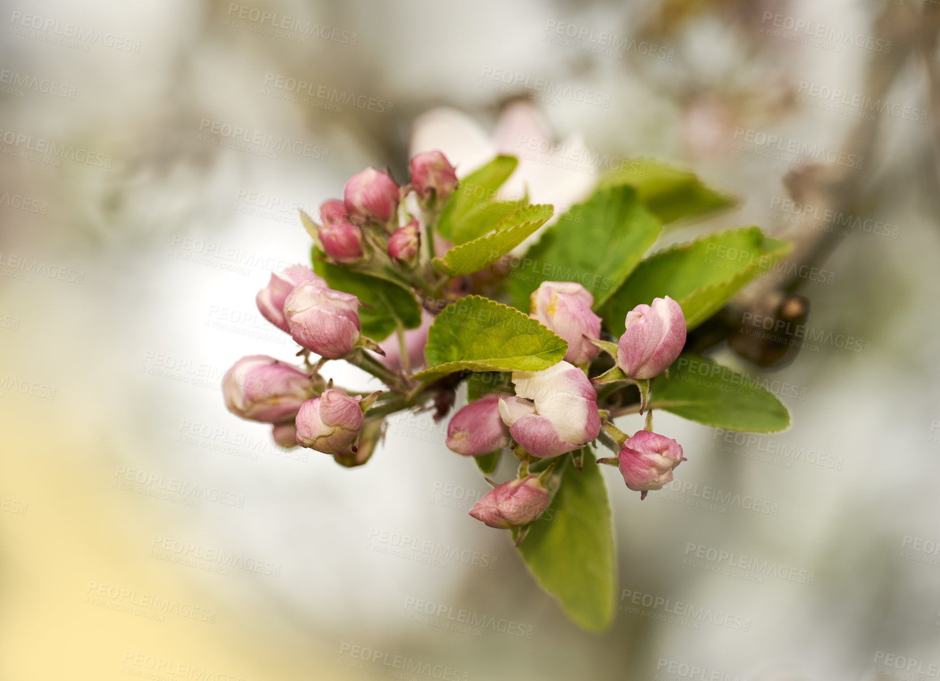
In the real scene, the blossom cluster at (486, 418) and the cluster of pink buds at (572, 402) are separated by 1.5 centimetres, point to point.
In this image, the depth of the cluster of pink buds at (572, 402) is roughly 11.0 centimetres.
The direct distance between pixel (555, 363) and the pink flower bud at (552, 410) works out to 0.6 centimetres.
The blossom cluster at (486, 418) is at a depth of 12.0 centimetres.
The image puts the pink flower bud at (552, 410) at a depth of 11.0 centimetres.
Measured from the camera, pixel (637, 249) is 14.0 centimetres away.
